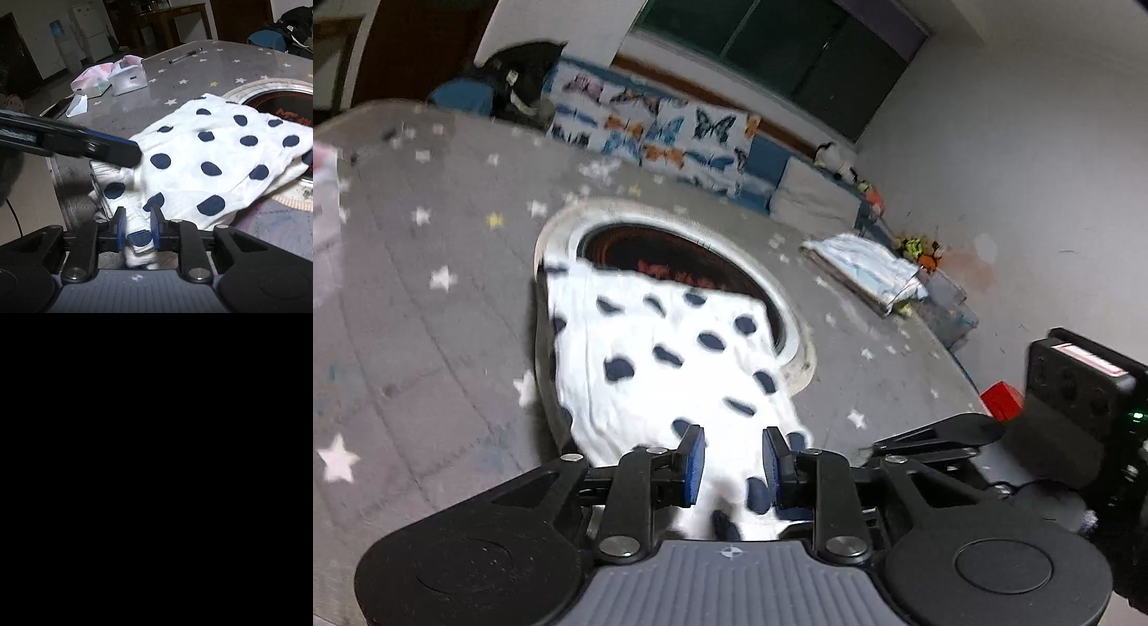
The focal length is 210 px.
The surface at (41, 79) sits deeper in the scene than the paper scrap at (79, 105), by 3406 mm.
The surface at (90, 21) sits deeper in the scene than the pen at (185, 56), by 2905 mm.
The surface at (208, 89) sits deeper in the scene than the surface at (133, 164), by 233 mm.
